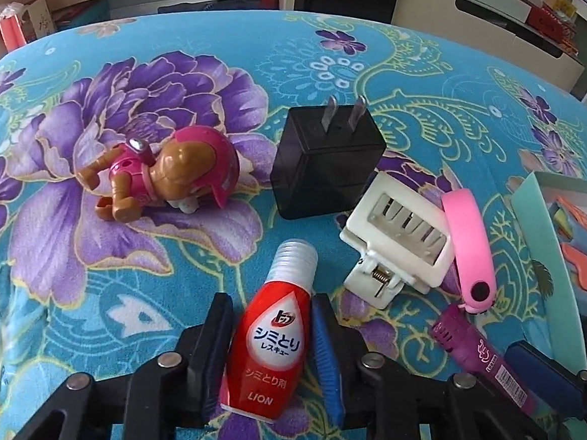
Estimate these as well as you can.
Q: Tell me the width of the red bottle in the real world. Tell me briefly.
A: Something like 2.6 cm.
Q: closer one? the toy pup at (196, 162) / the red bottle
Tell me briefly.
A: Should be the red bottle.
